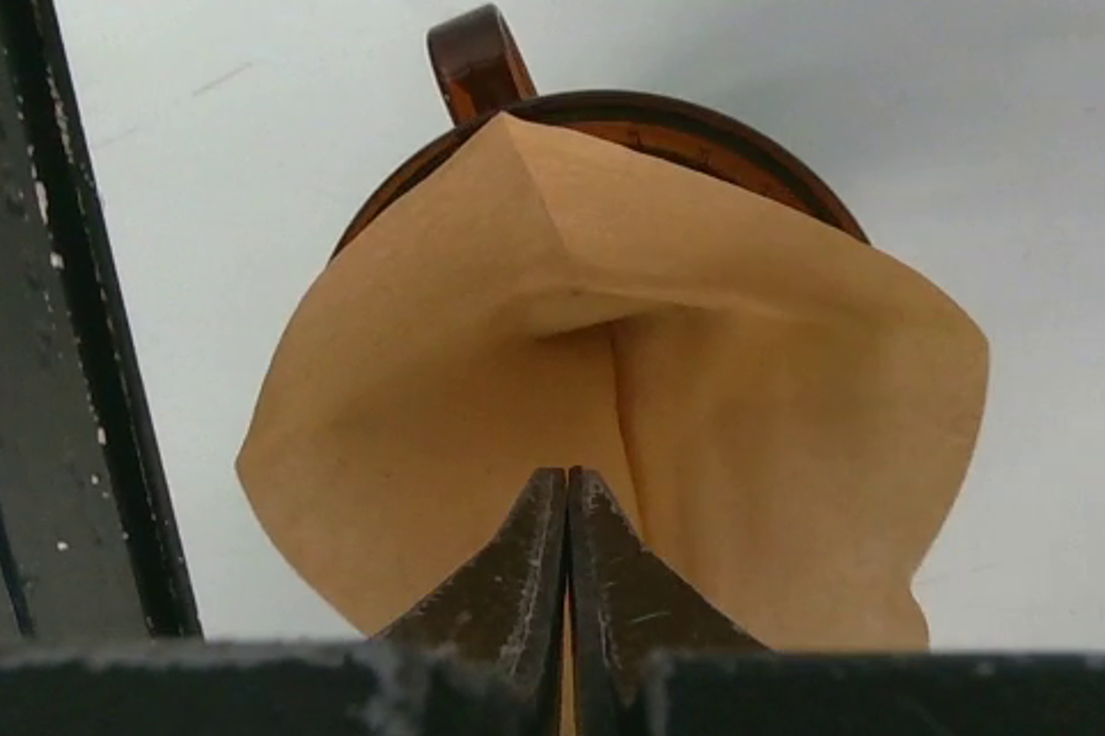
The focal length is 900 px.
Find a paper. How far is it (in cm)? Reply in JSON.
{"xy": [571, 299], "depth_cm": 16.4}
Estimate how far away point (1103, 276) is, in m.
0.349
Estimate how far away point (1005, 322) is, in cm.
35.6
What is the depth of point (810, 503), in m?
0.145
